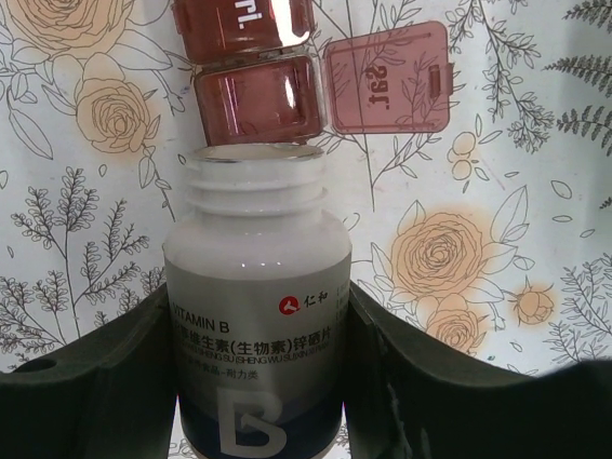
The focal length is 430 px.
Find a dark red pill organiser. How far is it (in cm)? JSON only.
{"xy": [245, 18], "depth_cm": 12.3}
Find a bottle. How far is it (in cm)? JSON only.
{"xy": [257, 267], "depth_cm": 9.4}
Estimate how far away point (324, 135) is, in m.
0.160
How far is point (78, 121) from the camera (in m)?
0.152
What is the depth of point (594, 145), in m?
0.170
